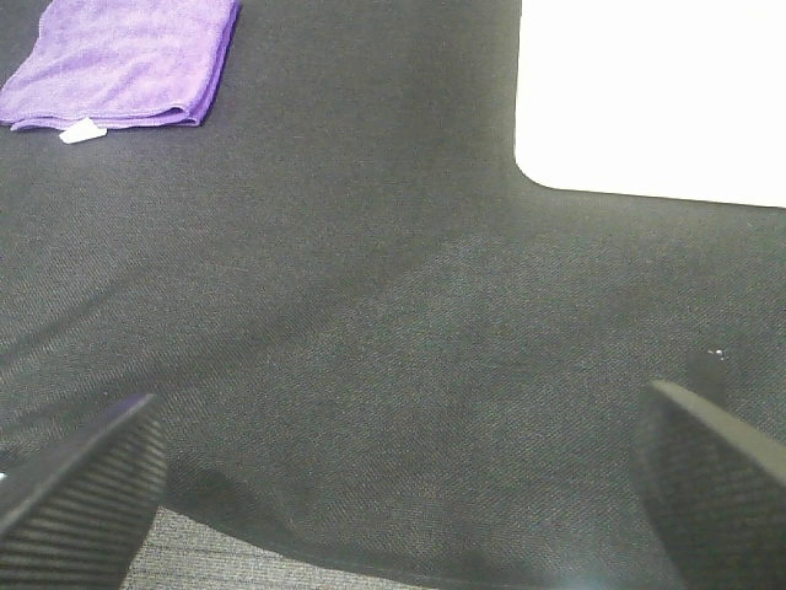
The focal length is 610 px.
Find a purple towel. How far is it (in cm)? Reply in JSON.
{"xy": [124, 64], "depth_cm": 52.4}
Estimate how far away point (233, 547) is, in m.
0.312
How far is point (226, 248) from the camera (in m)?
0.420
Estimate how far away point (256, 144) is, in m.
0.476
